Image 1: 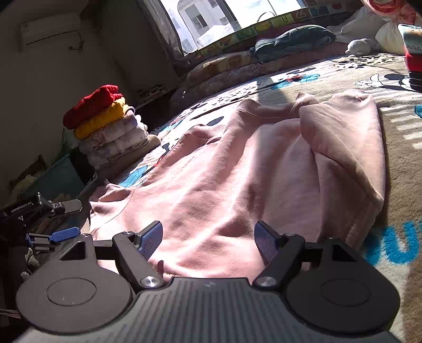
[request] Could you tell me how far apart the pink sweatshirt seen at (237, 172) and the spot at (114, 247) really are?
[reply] Just about 173 mm.
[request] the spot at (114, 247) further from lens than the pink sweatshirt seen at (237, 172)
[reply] No.
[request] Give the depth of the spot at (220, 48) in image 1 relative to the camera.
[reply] 1459 mm or so.
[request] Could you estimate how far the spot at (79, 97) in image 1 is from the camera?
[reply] About 1575 mm.
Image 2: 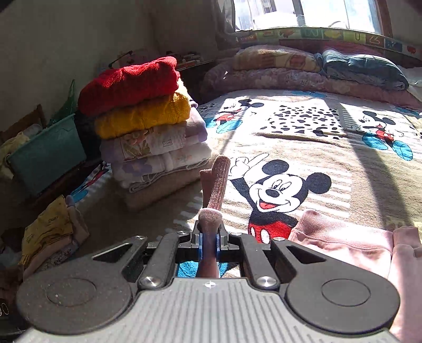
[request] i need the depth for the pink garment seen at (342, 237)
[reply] About 235 mm from the camera.
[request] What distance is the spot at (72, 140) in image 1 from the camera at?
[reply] The camera is 1279 mm from the spot at (72, 140) in image 1.
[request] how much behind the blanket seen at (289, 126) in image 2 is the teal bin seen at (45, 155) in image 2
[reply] Depth difference is 228 mm.
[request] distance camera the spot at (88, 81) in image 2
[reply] It's roughly 1223 mm from the lens.
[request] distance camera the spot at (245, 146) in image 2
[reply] Depth: 540 mm.
